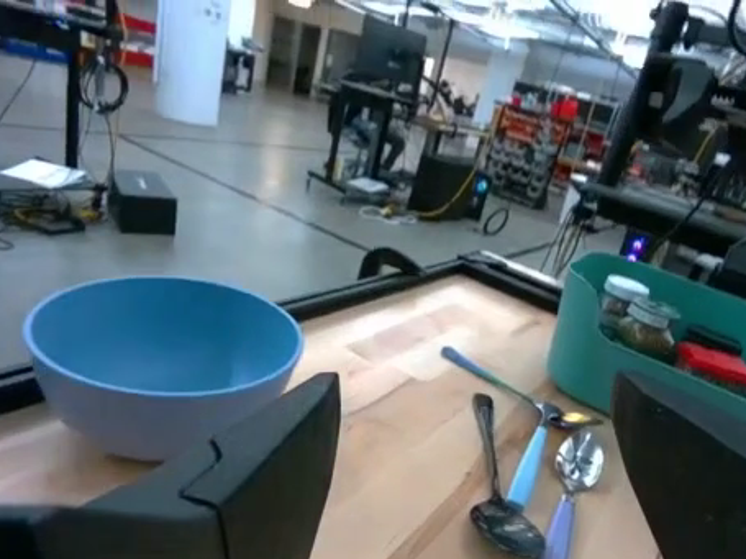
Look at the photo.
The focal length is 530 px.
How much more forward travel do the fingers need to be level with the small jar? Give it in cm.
36.0cm
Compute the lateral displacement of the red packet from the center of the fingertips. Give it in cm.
24.0cm to the right
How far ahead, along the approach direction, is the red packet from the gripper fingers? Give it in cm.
32.5cm
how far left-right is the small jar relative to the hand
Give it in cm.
17.9cm to the right
